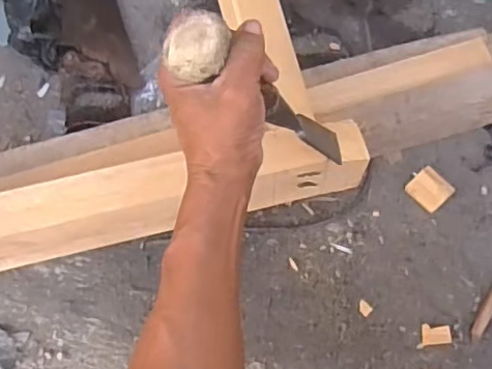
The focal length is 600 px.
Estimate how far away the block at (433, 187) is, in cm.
76.4
